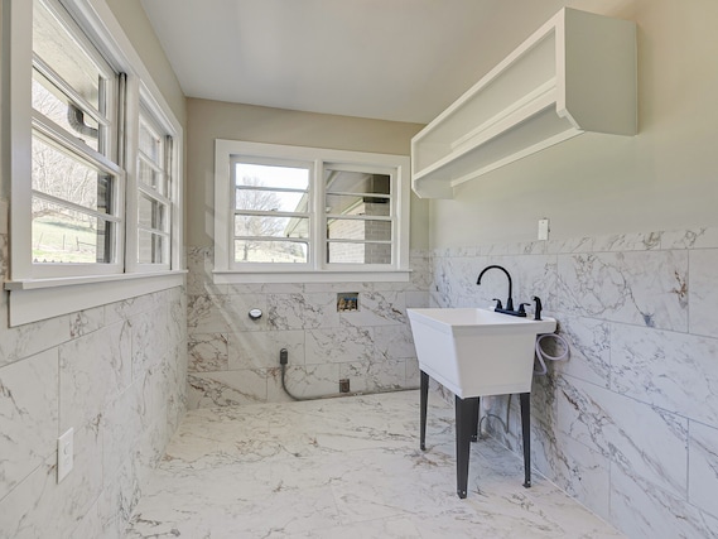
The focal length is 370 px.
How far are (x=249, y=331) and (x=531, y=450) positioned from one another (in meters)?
2.12

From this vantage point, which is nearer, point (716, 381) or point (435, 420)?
point (716, 381)

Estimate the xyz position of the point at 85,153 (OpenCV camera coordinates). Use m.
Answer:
(-1.00, -0.42, 1.35)

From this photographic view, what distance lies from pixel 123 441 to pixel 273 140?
229cm

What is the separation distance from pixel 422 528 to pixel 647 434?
3.23 feet

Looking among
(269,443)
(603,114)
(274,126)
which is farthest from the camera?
(274,126)

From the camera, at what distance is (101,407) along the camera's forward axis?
1.38 metres

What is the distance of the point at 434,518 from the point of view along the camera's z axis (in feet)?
5.38

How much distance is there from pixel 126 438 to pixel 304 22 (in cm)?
221

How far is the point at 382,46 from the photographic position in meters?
2.15

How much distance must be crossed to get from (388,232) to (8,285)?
2.74 m

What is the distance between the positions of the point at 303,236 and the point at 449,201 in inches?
49.3

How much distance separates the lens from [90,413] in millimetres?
1292

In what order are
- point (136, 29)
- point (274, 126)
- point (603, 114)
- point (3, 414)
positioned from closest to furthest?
1. point (3, 414)
2. point (603, 114)
3. point (136, 29)
4. point (274, 126)

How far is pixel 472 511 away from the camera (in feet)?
5.52

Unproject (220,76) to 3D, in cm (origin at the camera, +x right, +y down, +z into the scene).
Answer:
(-95, -132, 252)

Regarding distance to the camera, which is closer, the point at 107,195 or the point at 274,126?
the point at 107,195

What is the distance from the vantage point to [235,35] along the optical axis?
208cm

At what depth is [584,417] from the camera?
1.70 metres

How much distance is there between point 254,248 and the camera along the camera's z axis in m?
3.04

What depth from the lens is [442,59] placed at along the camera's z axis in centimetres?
229

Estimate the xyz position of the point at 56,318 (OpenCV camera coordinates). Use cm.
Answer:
(-90, 15, 110)
